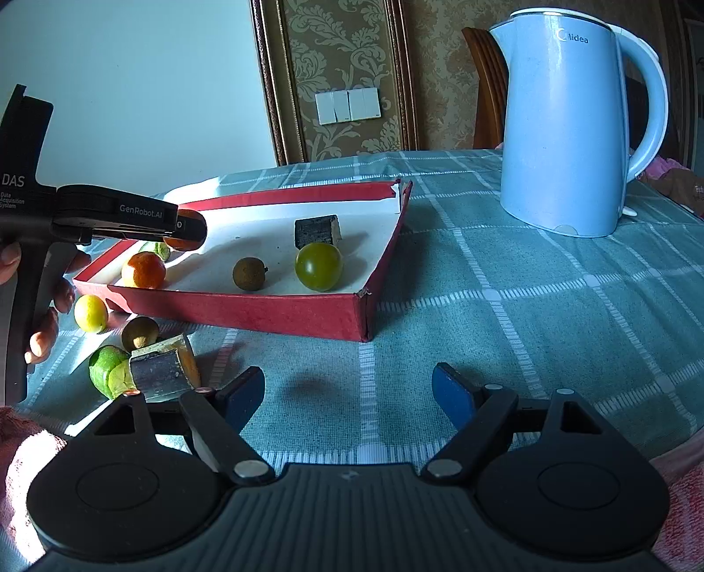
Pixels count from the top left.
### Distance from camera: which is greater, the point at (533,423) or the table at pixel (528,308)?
the table at pixel (528,308)

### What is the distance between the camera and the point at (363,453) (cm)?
about 13.4 centimetres

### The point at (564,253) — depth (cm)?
about 24.2 centimetres

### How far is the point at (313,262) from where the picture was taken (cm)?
about 22.1 centimetres

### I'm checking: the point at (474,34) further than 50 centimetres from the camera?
yes

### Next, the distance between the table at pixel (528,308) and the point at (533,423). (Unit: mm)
about 133 millimetres

